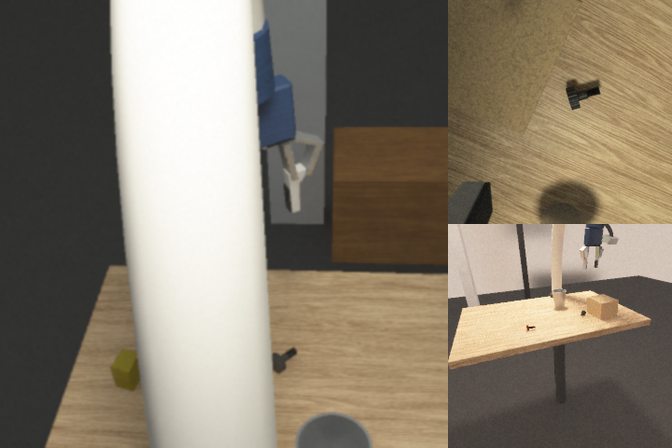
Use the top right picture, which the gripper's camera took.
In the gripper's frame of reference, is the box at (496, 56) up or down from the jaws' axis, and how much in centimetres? up 3.7 cm
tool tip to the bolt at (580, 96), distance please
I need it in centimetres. about 20.0 cm
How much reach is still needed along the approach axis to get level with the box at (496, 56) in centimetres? about 13.4 cm
